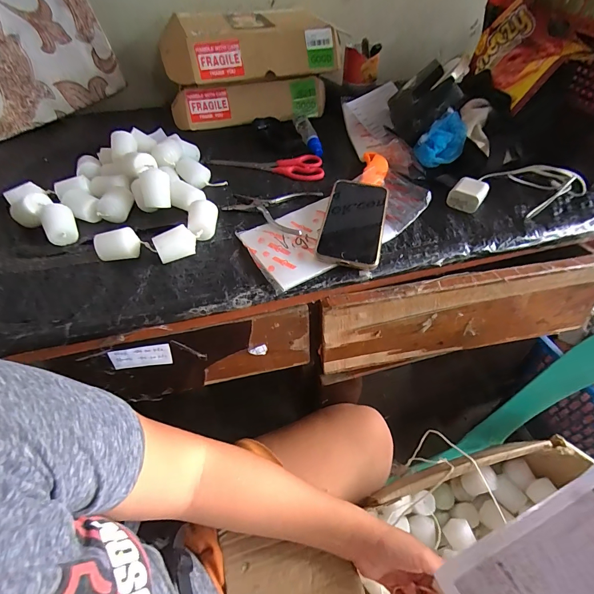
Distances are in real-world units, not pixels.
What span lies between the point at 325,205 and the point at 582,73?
469 mm

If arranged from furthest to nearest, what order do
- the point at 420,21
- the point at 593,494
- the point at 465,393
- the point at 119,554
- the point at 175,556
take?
the point at 420,21, the point at 465,393, the point at 175,556, the point at 593,494, the point at 119,554

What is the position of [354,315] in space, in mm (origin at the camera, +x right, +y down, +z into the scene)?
(74, 24, 446)

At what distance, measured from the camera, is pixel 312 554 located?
0.394 m

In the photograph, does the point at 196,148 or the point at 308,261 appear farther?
the point at 196,148

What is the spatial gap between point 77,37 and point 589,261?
2.972ft

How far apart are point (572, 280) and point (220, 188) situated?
0.516m

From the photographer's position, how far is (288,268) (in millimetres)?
418

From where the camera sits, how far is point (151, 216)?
1.591 feet

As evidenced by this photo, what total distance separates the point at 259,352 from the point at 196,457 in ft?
0.496

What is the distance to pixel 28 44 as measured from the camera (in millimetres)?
590

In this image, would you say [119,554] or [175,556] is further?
[175,556]

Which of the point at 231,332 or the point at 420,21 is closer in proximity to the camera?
the point at 231,332

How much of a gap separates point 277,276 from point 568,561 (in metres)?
0.382

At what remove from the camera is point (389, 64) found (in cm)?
89.4

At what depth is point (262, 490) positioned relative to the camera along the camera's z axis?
14.15 inches

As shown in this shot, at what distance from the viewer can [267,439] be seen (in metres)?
0.514

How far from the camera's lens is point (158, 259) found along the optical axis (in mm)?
433

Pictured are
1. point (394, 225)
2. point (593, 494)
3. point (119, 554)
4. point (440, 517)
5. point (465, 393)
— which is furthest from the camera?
point (465, 393)

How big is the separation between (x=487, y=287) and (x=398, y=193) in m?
0.178

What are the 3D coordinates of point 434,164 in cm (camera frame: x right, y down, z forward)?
(22.4, -21.4, 56.0)

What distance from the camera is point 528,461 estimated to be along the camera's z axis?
21.14 inches

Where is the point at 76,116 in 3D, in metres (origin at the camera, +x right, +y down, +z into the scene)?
(-0.442, -0.363, 0.693)
